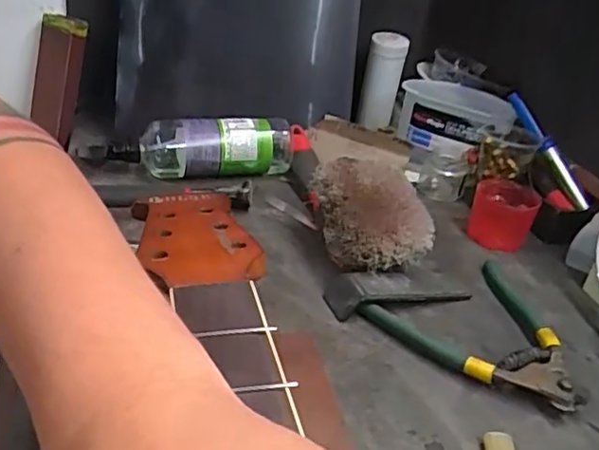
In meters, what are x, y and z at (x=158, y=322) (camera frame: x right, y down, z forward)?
(-0.052, 0.036, 0.221)

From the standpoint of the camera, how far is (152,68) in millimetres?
903

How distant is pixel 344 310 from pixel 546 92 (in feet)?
1.916

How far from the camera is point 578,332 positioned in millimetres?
553

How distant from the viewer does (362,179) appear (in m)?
0.575

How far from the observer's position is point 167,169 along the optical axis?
699mm

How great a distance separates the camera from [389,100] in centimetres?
93.9

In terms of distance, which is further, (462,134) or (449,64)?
(449,64)

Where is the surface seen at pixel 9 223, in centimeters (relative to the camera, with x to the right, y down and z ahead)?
(-12.7, -0.1, 26.2)

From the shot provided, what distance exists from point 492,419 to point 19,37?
80.0 centimetres

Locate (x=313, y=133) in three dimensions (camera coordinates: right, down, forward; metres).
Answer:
(0.017, -0.114, 0.762)

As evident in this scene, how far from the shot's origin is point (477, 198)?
2.261ft

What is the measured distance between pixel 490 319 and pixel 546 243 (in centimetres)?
16.2

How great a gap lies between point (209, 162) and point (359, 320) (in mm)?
279

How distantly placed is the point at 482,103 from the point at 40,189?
0.658m

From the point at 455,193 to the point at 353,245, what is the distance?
259 mm

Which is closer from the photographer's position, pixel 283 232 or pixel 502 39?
pixel 283 232

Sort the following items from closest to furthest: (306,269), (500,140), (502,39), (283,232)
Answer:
1. (306,269)
2. (283,232)
3. (500,140)
4. (502,39)

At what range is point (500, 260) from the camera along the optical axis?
64.7 centimetres

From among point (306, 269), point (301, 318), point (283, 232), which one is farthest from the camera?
point (283, 232)

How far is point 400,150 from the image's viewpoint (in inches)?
30.69

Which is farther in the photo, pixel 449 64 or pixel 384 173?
pixel 449 64

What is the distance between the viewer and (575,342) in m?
0.543
